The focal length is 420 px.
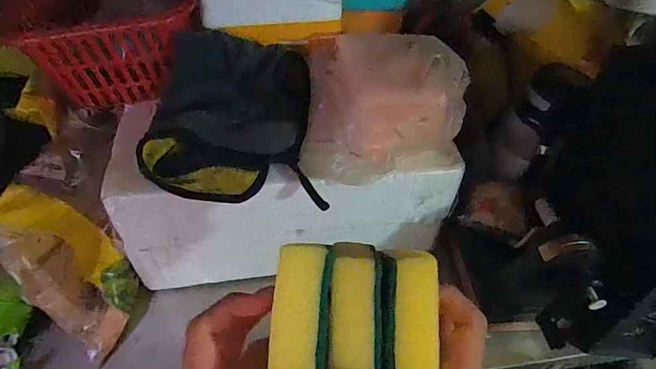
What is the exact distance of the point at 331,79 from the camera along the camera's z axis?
42.2 centimetres

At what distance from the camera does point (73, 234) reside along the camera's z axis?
0.426 m

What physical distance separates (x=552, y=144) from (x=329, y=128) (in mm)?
281

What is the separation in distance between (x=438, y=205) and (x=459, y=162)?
0.055 m

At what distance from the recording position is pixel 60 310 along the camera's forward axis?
0.419 meters

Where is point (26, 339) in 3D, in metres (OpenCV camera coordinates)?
(-0.304, 0.156, 0.442)

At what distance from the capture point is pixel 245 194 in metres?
0.386

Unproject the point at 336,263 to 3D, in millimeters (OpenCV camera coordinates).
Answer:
(5, 41, 219)

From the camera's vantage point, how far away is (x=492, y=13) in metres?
0.528

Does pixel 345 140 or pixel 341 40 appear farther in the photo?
pixel 341 40

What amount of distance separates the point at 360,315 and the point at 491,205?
0.342 m

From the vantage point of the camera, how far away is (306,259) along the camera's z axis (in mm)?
215

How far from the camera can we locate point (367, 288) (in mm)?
218

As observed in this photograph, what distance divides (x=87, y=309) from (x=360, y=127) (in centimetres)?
33.1

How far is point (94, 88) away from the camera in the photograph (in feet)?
1.413

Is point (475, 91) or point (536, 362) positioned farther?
point (475, 91)

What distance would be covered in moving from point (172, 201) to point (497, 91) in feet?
1.373

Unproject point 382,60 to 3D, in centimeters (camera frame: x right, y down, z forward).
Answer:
(5.4, -12.1, 40.3)

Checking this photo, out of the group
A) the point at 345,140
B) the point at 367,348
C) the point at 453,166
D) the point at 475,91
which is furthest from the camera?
the point at 475,91

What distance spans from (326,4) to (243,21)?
8.8 cm

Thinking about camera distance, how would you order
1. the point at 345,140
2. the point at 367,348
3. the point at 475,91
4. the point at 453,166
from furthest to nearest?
the point at 475,91
the point at 453,166
the point at 345,140
the point at 367,348

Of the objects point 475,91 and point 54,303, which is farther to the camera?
point 475,91

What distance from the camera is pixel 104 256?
44.2 centimetres
